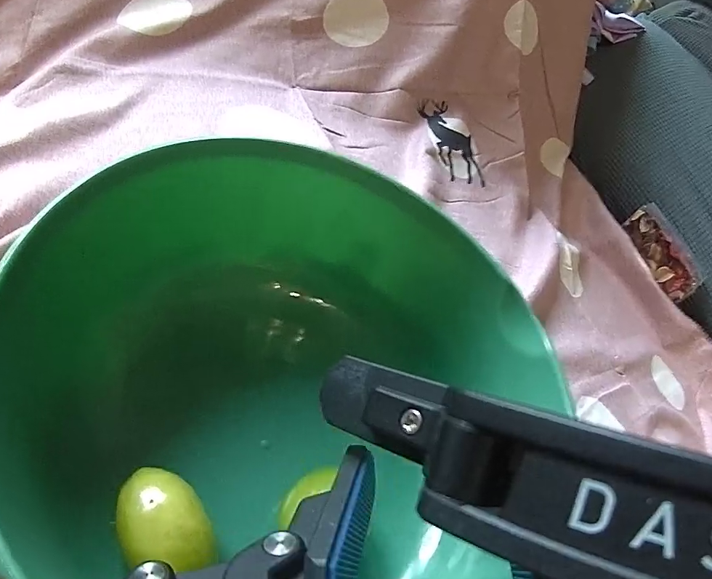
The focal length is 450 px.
Relative to the camera, the green bowl at column 78, row 280 sits at a depth of 5.5in.
The estimated depth of the dark chair at column 696, row 113 from the camera is 19.6in.
The photo places the surface at column 579, row 102 at a depth of 21.5in.
The dark chair at column 696, row 113 and the green bowl at column 78, row 280 sit about 29.7in from each other.
In the comparison between the surface at column 116, row 70 and the surface at column 517, row 389, the closer to the camera is the surface at column 517, row 389.
Comparing the surface at column 515, row 137 with the surface at column 423, row 360, the object at greater depth is the surface at column 515, row 137.
Relative to the camera, the surface at column 338, row 16 sits at a depth of 15.4in.
